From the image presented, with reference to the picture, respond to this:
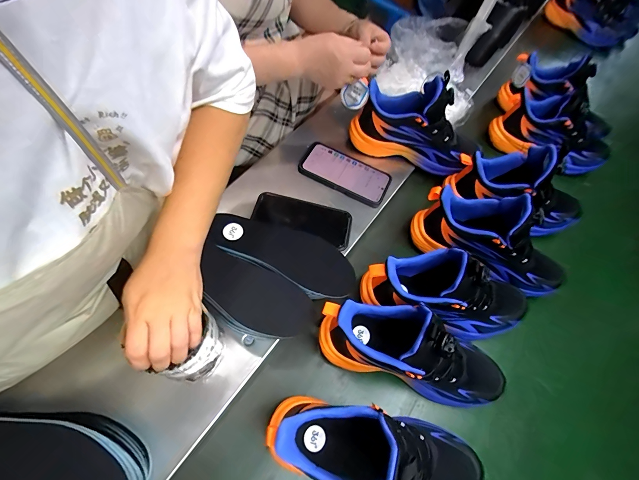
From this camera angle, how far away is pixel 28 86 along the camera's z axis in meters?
0.17

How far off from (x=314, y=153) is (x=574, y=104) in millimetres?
526

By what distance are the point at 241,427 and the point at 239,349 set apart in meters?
0.10

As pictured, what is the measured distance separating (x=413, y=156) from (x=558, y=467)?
53.0 centimetres

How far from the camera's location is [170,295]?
0.29m

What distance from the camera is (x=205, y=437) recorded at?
39.6 cm

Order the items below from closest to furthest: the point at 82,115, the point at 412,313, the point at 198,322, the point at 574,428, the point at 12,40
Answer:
the point at 12,40
the point at 82,115
the point at 198,322
the point at 412,313
the point at 574,428

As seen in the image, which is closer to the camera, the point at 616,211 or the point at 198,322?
the point at 198,322

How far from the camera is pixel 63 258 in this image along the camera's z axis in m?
0.21

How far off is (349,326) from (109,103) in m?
0.31

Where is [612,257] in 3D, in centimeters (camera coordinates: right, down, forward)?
(72.4, 4.2, 76.9)

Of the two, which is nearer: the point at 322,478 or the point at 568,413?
the point at 322,478

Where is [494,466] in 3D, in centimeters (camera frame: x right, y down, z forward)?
(23.8, 30.8, 42.4)

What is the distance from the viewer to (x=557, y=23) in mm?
959

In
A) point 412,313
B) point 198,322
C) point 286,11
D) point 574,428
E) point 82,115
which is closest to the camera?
point 82,115

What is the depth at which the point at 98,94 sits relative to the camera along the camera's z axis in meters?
0.19

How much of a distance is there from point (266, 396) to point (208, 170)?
307mm

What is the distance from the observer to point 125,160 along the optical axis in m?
0.24

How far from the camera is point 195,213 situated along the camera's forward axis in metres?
0.32

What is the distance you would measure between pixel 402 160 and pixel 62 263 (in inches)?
22.24

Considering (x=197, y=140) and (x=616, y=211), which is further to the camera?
(x=616, y=211)

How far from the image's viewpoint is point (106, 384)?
0.44m

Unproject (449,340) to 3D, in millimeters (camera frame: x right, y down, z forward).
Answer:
(143, 111, 345)
